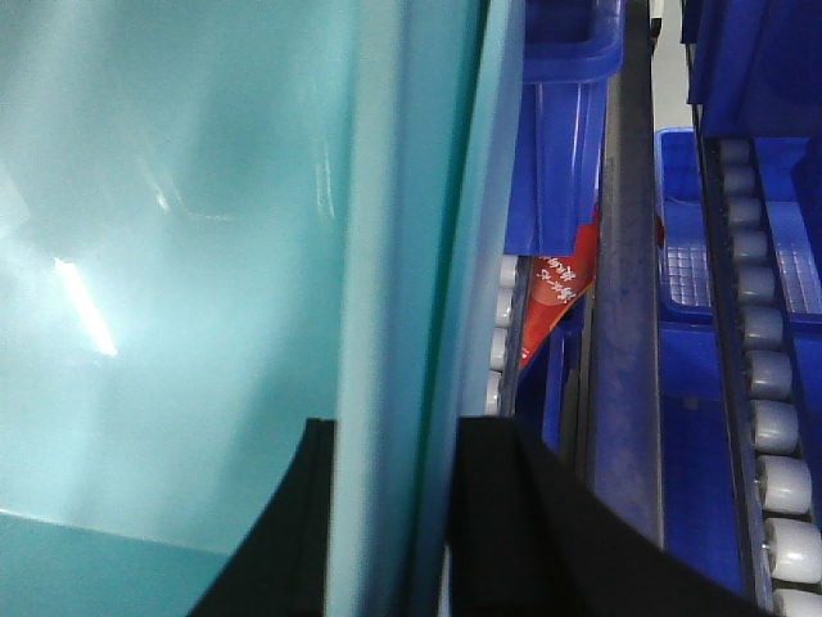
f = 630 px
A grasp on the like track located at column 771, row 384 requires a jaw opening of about 1.0 inches.
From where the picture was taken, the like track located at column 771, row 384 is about 15.5 inches away.
